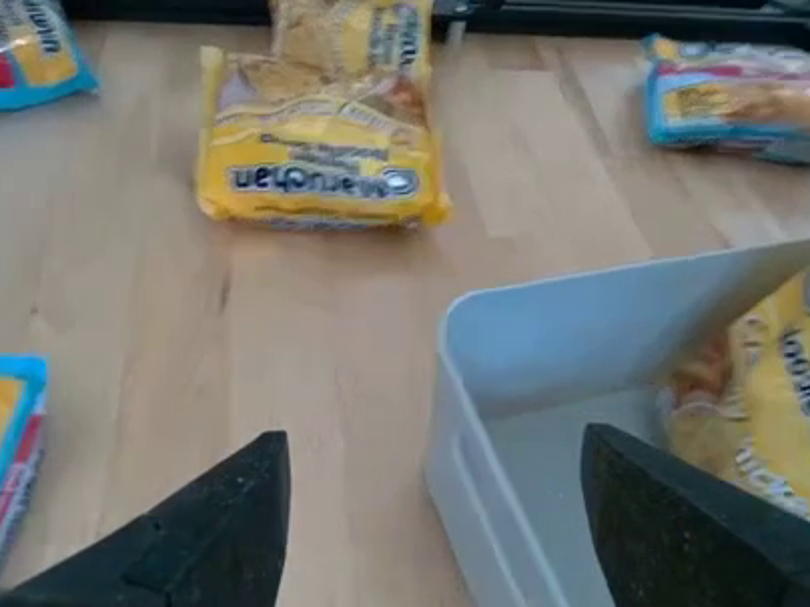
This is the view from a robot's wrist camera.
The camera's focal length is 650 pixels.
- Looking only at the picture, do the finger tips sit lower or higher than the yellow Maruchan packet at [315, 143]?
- The finger tips are lower in the picture.
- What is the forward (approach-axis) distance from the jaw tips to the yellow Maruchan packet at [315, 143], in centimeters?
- Close to 26.4 centimeters.
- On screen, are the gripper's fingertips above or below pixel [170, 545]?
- The gripper's fingertips appear above pixel [170, 545] in the frame.
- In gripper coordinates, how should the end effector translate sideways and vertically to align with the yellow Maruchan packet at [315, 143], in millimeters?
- Move the gripper 37 millimeters left and 43 millimeters up.
